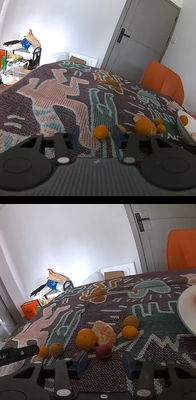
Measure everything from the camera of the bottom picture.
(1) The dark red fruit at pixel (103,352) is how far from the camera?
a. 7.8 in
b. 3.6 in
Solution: a
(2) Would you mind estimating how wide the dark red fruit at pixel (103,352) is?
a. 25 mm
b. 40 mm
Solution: a
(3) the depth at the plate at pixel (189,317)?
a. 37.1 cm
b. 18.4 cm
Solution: b
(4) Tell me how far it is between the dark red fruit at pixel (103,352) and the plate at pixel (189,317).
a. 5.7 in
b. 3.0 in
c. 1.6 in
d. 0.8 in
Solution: a
